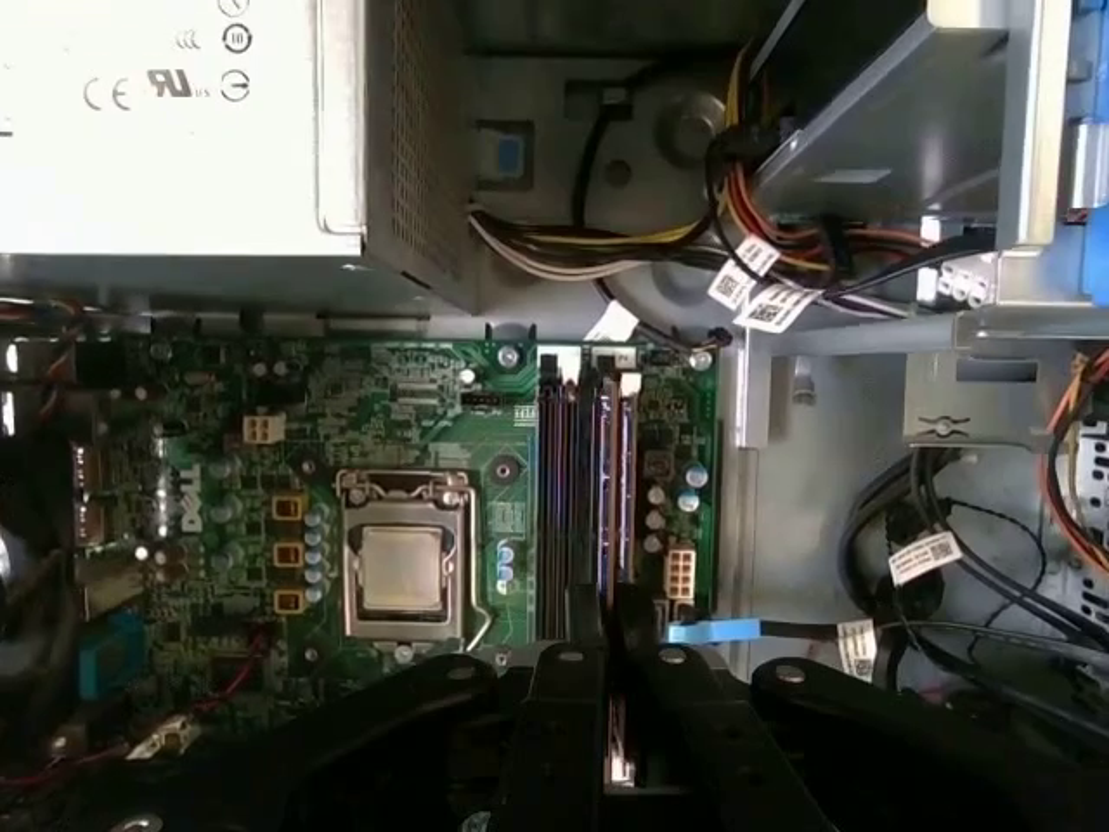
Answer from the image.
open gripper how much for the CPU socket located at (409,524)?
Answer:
4.9 cm
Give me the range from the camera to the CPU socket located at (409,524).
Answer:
26.1 cm
